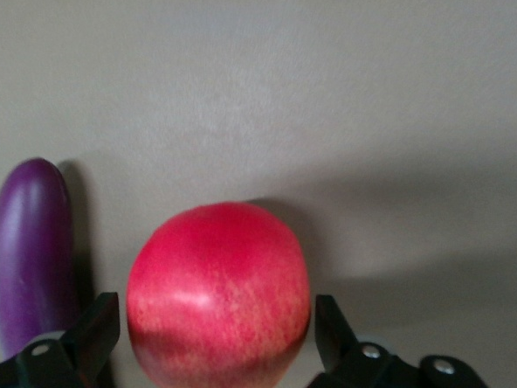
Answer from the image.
Question: Are my finger tips less than 5 inches off from the red pomegranate @ (219, 292)? Reply YES or NO.
Answer: YES.

